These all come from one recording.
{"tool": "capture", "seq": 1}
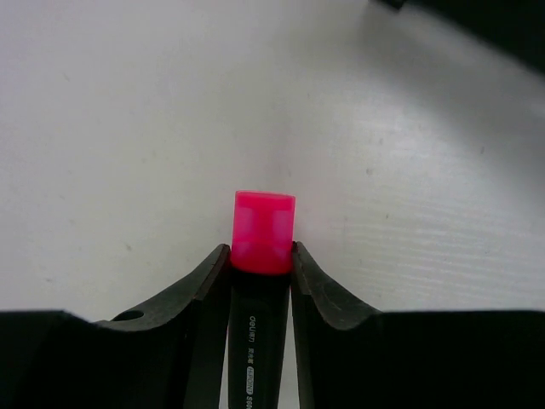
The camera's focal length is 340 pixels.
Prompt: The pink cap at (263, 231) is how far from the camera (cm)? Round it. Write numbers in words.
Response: thirteen centimetres

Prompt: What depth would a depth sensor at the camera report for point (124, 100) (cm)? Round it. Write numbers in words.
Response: twenty-one centimetres

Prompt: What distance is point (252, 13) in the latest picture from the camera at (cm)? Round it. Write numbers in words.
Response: nineteen centimetres

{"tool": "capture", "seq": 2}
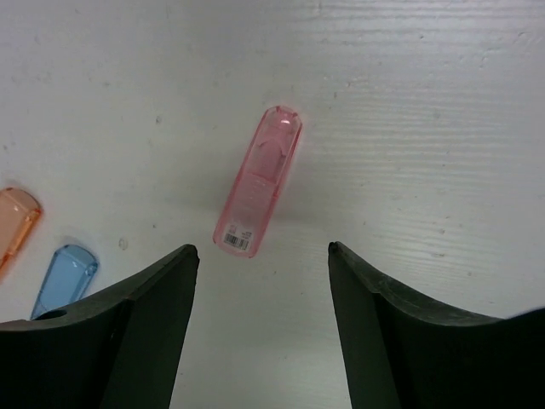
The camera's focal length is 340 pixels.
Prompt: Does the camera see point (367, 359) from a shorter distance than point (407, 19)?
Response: yes

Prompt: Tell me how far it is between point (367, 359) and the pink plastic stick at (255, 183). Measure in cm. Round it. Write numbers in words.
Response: twelve centimetres

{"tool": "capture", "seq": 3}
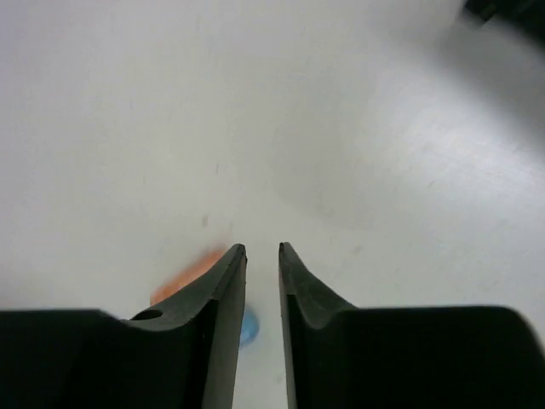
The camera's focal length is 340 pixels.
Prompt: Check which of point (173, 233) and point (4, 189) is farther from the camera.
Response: point (4, 189)

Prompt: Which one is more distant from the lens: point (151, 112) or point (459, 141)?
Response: point (151, 112)

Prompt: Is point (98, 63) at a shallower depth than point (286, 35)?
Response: no

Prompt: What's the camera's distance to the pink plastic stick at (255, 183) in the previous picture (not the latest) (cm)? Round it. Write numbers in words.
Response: eighteen centimetres

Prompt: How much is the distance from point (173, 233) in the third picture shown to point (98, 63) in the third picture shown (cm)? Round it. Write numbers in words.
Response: eighteen centimetres

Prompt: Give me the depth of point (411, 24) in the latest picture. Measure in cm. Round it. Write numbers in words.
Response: twenty-five centimetres

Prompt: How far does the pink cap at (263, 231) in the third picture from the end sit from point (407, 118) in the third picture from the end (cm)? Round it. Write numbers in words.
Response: ten centimetres

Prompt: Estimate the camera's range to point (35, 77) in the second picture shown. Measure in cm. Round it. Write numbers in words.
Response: nineteen centimetres

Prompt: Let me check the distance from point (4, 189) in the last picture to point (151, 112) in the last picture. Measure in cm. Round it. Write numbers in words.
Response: nineteen centimetres

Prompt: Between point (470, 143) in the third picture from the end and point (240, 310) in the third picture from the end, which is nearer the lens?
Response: point (240, 310) in the third picture from the end

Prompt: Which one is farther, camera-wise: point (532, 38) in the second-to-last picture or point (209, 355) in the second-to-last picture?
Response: point (209, 355) in the second-to-last picture

